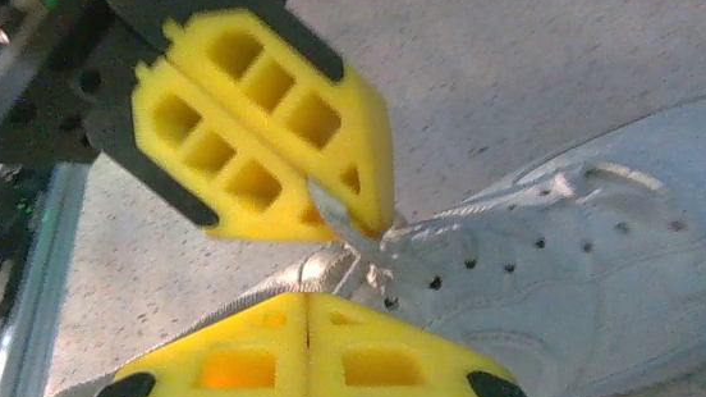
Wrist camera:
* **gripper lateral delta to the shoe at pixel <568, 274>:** Right: 0.079 m
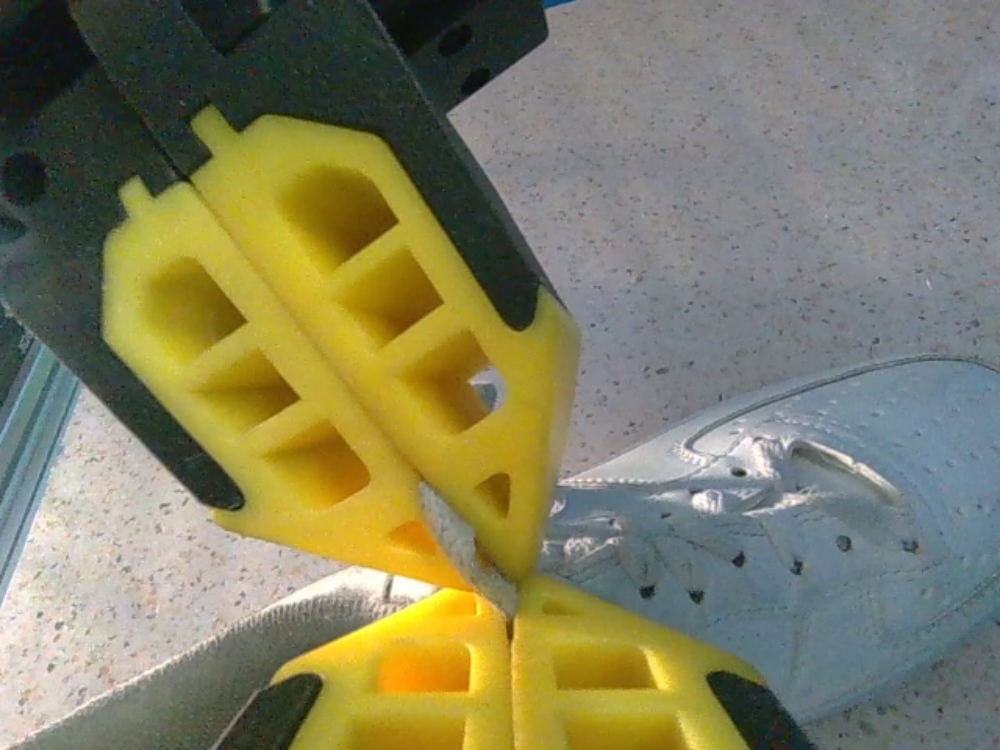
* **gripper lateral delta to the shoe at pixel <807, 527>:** Right: 0.067 m
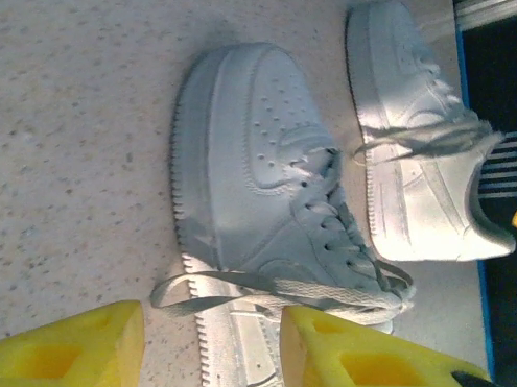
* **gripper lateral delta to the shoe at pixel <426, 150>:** Right: 0.201 m
